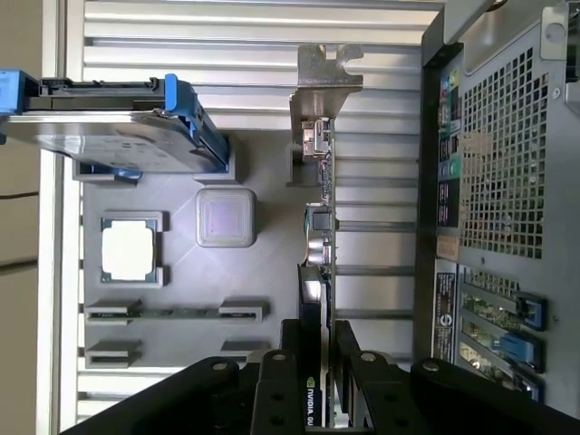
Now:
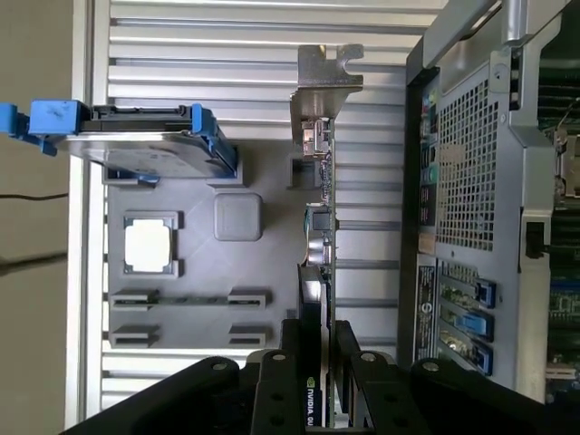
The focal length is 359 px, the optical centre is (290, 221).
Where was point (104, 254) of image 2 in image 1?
[80, 259]
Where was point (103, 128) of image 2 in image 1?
[55, 106]
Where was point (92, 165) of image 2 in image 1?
[65, 159]
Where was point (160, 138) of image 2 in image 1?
[129, 119]
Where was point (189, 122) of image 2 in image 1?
[163, 99]
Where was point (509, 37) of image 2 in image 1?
out of view
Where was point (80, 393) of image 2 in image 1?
[53, 416]
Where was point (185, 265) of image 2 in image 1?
[171, 272]
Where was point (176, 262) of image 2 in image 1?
[160, 269]
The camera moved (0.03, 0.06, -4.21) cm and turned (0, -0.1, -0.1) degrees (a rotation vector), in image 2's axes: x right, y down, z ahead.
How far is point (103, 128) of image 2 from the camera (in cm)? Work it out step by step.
In image 1: (55, 106)
Lens distortion: small
Corrected for the turn = (55, 106) rotated by (0, 0.1, 0.1) degrees = (56, 106)
Parallax in x = 56 − 103 = -47 px
Pixels from centre = 56 − 290 = -234 px
Depth = (focal length × move right − pixels from centre × move ahead) ÷ parallax = (359 × 0.03 − (-234) × (-4.21)) ÷ (-47) = (10.77 − 985.14) ÷ (-47) = -974.37 ÷ (-47) = 20.7 cm
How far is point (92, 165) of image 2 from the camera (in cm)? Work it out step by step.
In image 1: (65, 159)
Lens distortion: small
Corrected for the turn = (65, 159) rotated by (0, 0.1, 0.1) degrees = (66, 159)
Parallax in x = 66 − 92 = -26 px
Pixels from centre = 66 − 290 = -224 px
Depth = (focal length × move right − pixels from centre × move ahead) ÷ parallax = (359 × 0.03 − (-224) × (-4.21)) ÷ (-26) = (10.77 − 943.04) ÷ (-26) = -932.27 ÷ (-26) = 35.9 cm
